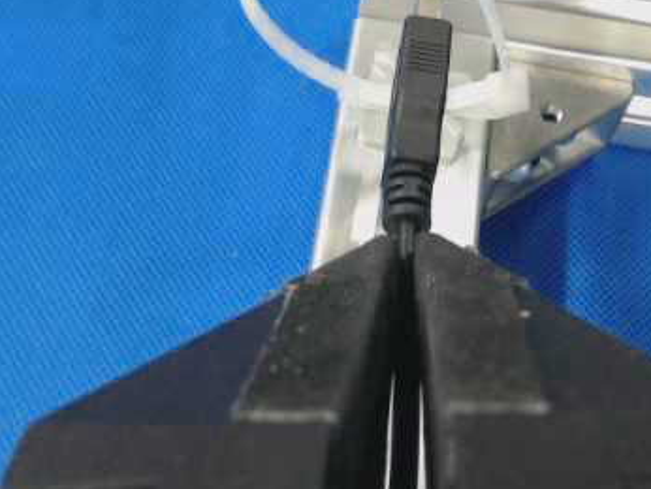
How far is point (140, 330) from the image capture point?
0.238m

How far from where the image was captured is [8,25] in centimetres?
27.4

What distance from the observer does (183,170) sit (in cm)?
25.6

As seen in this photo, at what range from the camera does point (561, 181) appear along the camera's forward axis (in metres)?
0.257

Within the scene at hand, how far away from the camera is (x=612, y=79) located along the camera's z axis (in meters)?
0.240

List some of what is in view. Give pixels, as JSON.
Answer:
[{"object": "wire", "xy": [416, 108]}]

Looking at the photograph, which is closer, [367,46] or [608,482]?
[608,482]

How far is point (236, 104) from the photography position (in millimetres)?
265

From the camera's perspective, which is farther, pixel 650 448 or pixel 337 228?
pixel 337 228

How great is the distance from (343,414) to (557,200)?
0.540ft

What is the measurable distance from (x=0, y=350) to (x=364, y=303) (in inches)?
5.16

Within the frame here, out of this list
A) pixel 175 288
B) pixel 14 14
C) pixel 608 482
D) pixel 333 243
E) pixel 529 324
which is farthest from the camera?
pixel 14 14

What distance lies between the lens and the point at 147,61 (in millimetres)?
270

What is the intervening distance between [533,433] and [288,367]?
0.025m

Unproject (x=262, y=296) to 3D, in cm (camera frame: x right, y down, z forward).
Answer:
(-1.2, 1.0, 24.3)

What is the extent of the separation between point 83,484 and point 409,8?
17.2cm

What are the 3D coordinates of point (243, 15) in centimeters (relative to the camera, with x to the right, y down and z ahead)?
(-1.8, -5.2, 27.8)

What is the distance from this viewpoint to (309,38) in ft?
0.901
